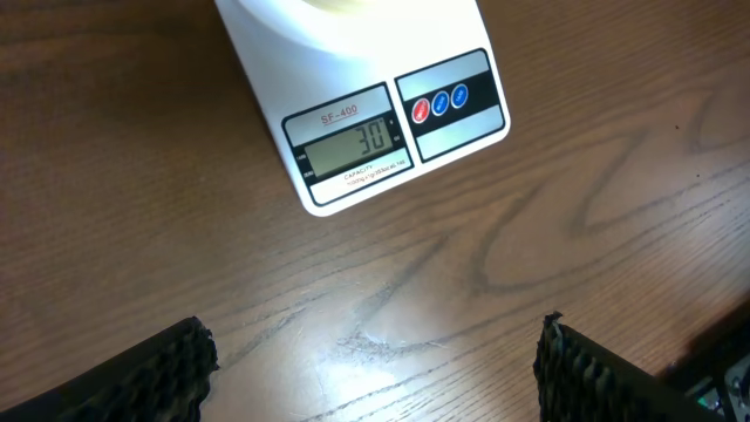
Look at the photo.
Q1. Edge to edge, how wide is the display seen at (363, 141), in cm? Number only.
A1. 1.9

